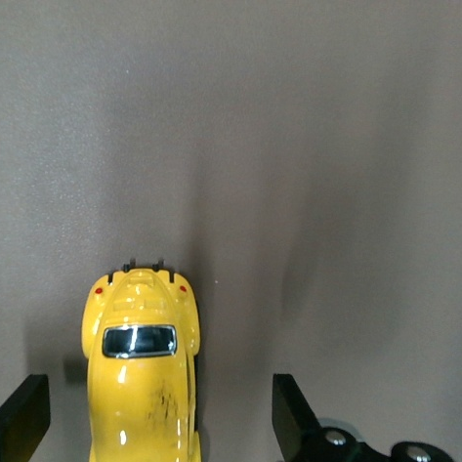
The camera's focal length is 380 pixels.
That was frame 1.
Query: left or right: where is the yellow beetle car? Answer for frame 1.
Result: left
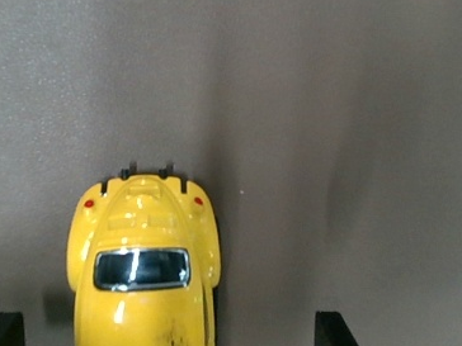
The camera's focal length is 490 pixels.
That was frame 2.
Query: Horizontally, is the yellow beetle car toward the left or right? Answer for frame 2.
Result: left
